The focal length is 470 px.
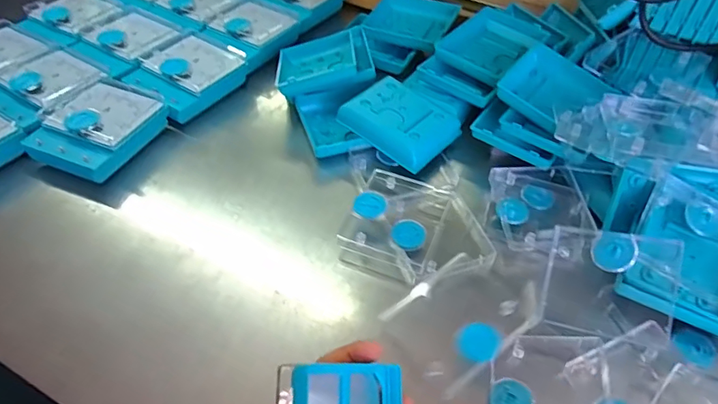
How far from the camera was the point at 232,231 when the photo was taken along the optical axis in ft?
1.504

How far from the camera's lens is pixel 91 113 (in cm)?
50.4

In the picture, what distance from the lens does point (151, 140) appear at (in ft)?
1.791

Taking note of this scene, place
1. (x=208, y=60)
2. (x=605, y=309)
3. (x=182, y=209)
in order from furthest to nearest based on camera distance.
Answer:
(x=208, y=60) → (x=182, y=209) → (x=605, y=309)

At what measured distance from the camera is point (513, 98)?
0.492 metres

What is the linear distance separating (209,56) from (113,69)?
111 mm

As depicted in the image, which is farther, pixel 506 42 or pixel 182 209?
pixel 506 42

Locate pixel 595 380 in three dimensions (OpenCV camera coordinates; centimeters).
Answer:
(18.9, 14.2, 35.5)

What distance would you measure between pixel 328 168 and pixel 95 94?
272 millimetres

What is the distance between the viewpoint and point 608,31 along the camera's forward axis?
1.759ft

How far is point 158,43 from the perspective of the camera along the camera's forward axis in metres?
0.611

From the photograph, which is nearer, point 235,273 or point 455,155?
point 235,273

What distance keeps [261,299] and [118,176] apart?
239mm

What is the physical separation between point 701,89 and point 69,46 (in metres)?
0.735

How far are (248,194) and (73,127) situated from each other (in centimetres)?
18.9

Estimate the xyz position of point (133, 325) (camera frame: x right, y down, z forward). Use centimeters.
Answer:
(-19.4, 10.7, 41.3)

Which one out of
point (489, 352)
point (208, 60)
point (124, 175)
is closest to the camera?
point (489, 352)

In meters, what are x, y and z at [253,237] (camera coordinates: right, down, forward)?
(-0.100, 0.035, 0.457)

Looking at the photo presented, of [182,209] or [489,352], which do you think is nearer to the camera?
[489,352]

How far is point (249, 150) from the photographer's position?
1.862ft

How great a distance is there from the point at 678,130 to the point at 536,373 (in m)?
0.270

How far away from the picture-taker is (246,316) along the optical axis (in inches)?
15.70

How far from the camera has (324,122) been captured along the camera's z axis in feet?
1.847
